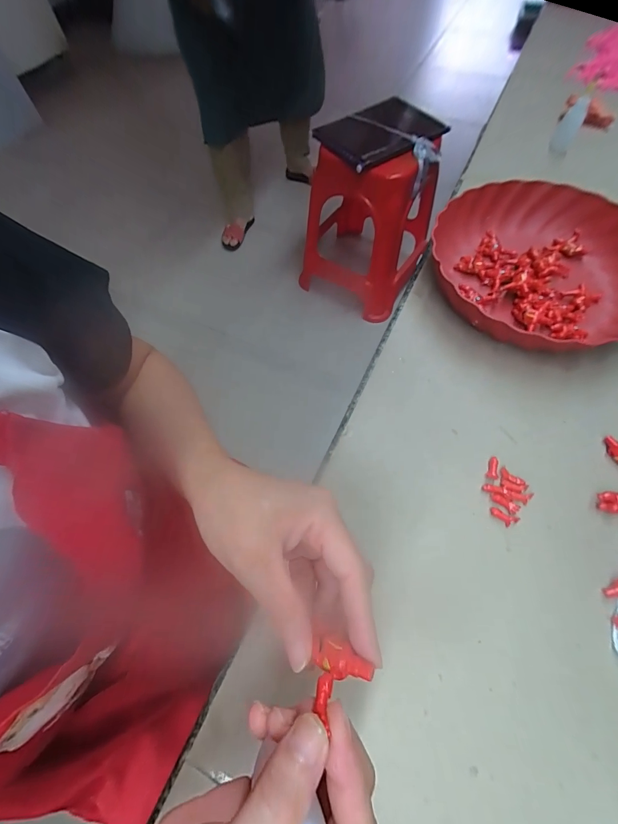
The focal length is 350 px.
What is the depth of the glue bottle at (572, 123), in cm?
49.7
